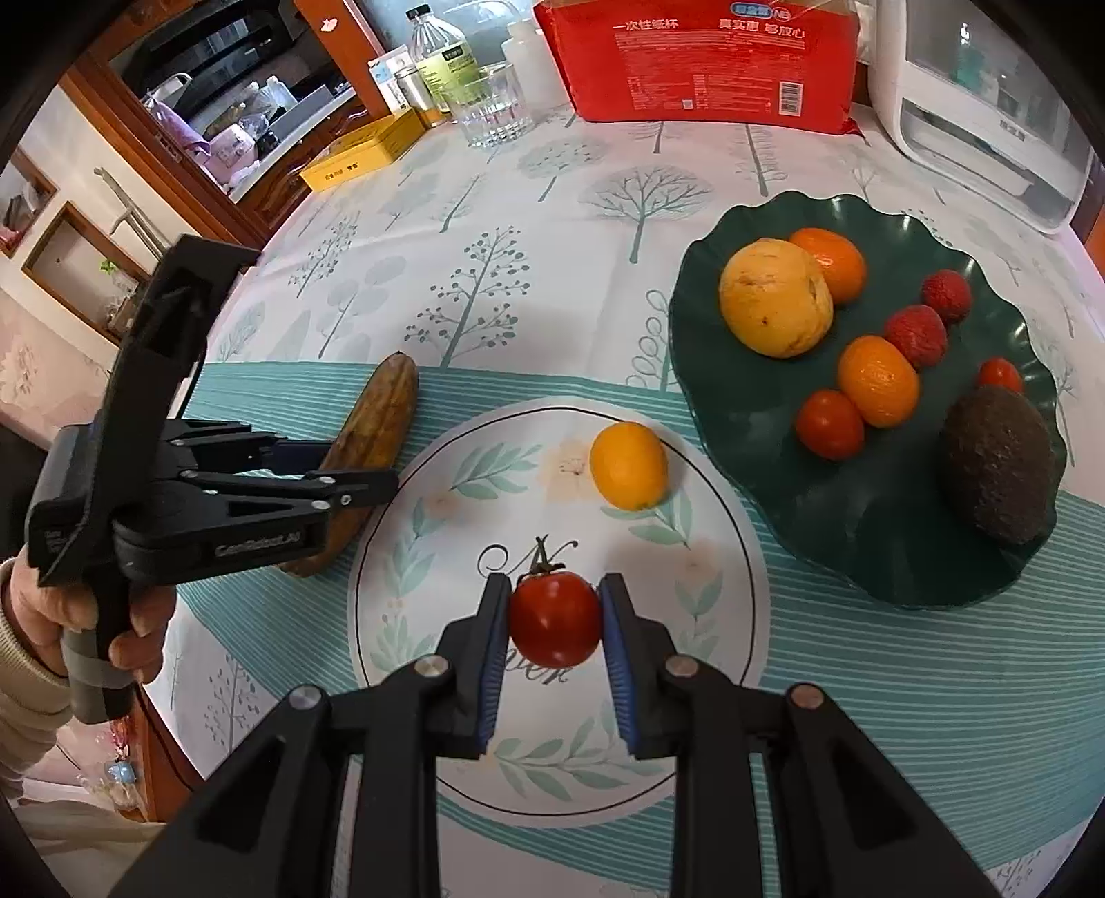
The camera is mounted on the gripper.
Identify the one closer to the camera: the yellow fruit or the yellow box. Answer: yellow fruit
Let's figure out how wide the small orange is. Give it in mm. A rough figure will do. Leave out the unit. Answer: 32
dist the yellow box at [362, 153] to the small orange at [630, 467] in mm? A rough figure will do. Leave out the unit. Answer: 562
Ranking the small orange and the mat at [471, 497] by distance from the camera, which comes out farther? Answer: mat
Which one is more distant from the lens: the red tomato or the dark green leaf plate? Answer: dark green leaf plate
